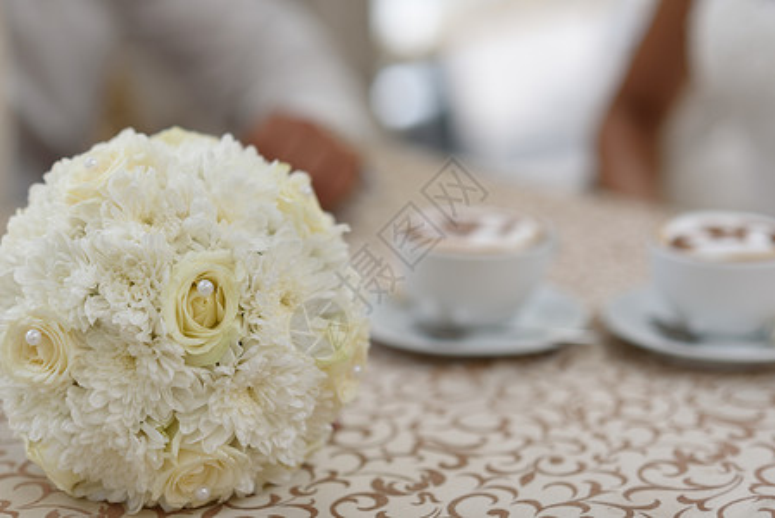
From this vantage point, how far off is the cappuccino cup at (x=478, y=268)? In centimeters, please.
That's 87.2 cm.
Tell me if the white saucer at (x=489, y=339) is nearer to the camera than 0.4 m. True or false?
False.
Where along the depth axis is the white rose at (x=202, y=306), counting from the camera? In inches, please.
Maybe 26.5 in.
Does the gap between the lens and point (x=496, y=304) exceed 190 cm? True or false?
False.
